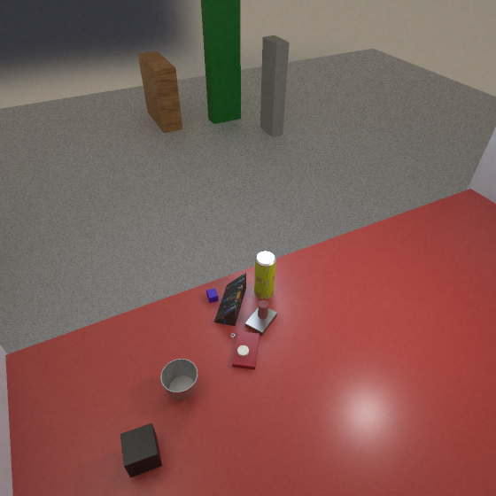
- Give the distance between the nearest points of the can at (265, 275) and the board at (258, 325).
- 27 millimeters.
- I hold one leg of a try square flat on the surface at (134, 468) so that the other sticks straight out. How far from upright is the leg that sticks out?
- 90 degrees.
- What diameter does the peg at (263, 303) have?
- 25 millimeters.
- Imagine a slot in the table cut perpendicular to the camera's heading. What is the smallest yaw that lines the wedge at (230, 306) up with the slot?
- 78 degrees.
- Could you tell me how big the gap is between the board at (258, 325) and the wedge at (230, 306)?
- 25 millimeters.
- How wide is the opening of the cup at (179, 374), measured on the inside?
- 74 millimeters.
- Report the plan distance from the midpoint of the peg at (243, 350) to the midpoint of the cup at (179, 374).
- 158 millimeters.
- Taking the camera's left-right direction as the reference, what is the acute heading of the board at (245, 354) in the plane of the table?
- 82 degrees.
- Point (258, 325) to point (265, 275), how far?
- 126 millimeters.
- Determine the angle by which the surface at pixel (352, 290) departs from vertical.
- 90 degrees.
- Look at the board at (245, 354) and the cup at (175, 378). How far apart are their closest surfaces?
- 86 millimeters.
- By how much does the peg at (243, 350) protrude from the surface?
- 7 millimeters.
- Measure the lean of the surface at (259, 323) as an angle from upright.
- 89 degrees.
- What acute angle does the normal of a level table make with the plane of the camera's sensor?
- 42 degrees.
